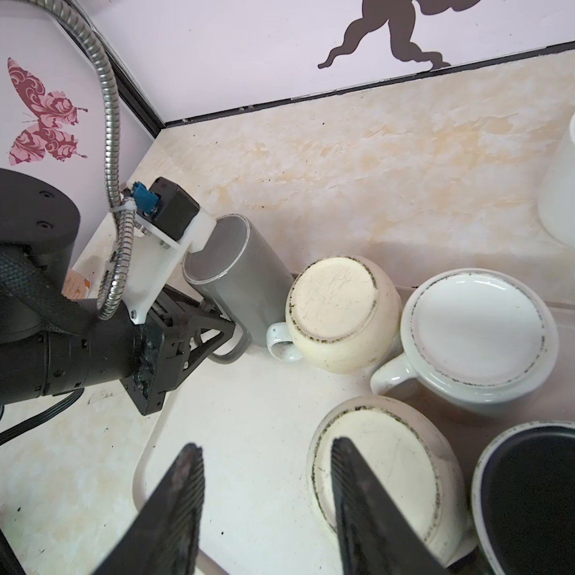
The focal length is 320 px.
Query: Tell me whether the tray at <255, 398> has to head closer to the camera or farther from the camera to reach the peach-and-cream mug at <401, 449>.
Result: Closer.
Query: What's the horizontal direction, as seen in this image, that the white mug at <476, 334> should be moved to line up with the gripper?
Result: Left.
Query: In terms of the image's left and right, which way does the tray at <255, 398> go to reach the peach-and-cream mug at <401, 449>?
Result: Right.
Query: Quick check: is the upturned cream mug at <337, 307> left or right of the hand in the frame?
Result: Right.
Query: The white mug at <476, 334> doesn't move. Which direction in the frame, up or down, does the peach-and-cream mug at <401, 449> have to travel to reach it?
Result: Up.
Query: Against the white mug at <476, 334> as a reference, what is the depth of the tray at <255, 398> relative to the camera? Answer farther or closer.
Result: Farther.
